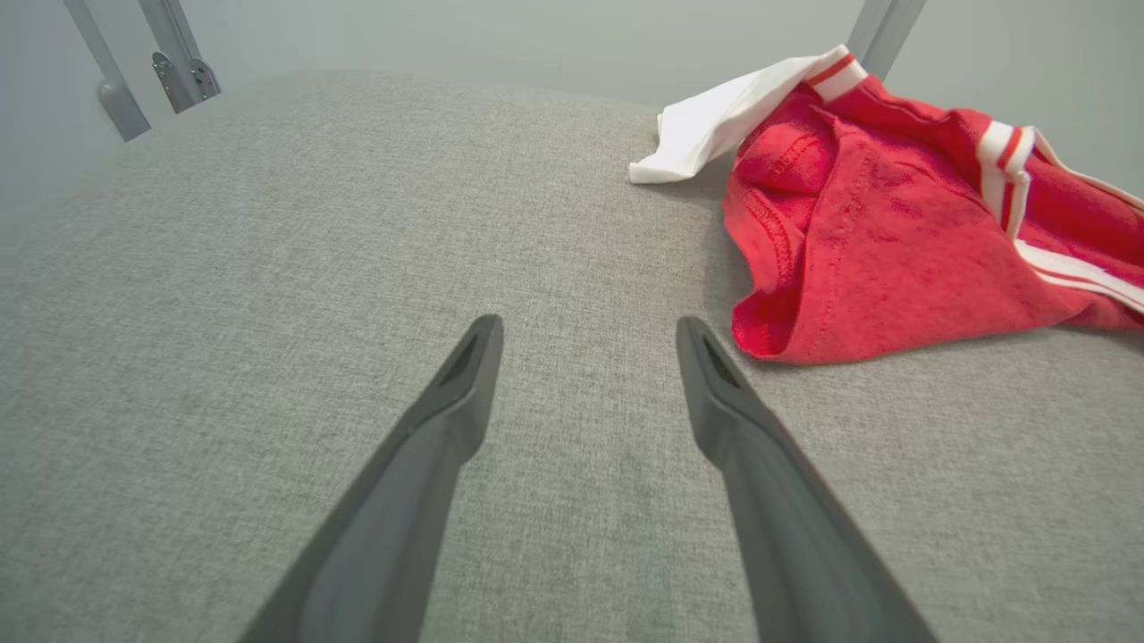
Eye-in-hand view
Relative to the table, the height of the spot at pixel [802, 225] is 39 millimeters.
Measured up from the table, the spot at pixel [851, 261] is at 32 millimeters.
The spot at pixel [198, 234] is 0 millimeters above the table.
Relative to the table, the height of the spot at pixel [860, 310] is 20 millimeters.
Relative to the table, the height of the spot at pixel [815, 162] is 52 millimeters.
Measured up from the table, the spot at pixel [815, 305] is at 25 millimeters.
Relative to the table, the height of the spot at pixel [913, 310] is 18 millimeters.
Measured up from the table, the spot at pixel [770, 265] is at 33 millimeters.
